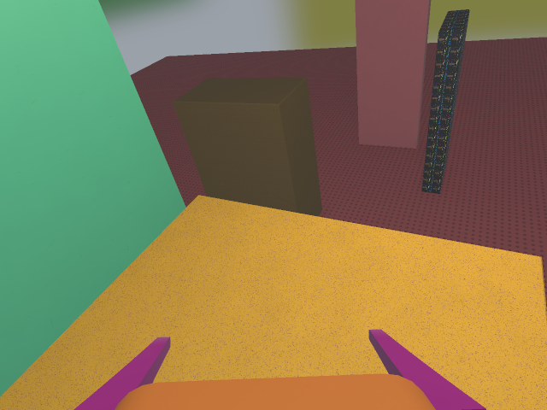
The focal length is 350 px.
The spot at pixel (x=368, y=309) is positioned to the gripper's right.
The remaining forward travel before the fingers are even with the spot at pixel (x=368, y=309) is 33.6 cm.
Seen from the wrist camera, the spot at pixel (x=348, y=271) is offset from the fingertips by 13.4 cm right.
With the gripper as reference, the spot at pixel (x=238, y=316) sits to the left.
The z-distance from the camera to the spot at pixel (x=238, y=316) is 54.2 cm.
